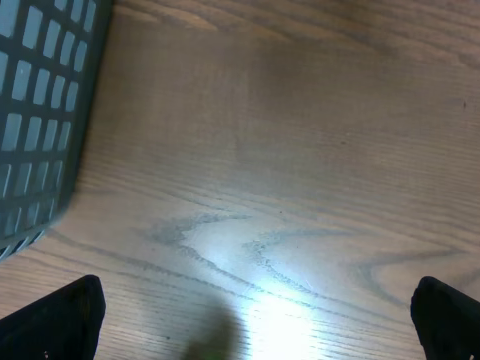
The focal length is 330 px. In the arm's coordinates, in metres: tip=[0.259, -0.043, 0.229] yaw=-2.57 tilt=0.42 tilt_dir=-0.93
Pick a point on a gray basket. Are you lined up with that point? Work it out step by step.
Gray basket: at (18, 46)
Where the gripper would land: (262, 204)
Gap right in the picture ≈ -0.159 m
Gap up in the picture ≈ 0.115 m
Picture right, in the arm's axes = (cos(yaw), sin(yaw)) = (cos(-2.57), sin(-2.57)) = (-0.841, -0.541)
Picture up, in the arm's axes = (-sin(yaw), cos(yaw)) = (0.541, -0.841)
Move = gap right × picture right + gap up × picture up = -0.159 × (-0.841, -0.541) + 0.115 × (0.541, -0.841) = (0.196, -0.011) m
Goal = tip + move = (0.259, -0.043) + (0.196, -0.011) = (0.455, -0.054) m
Distance to move = √(0.196² + (-0.011)²) = 0.196 m
Lined up (within 0.02 m)? 0.196 ≥ 0.02, so no
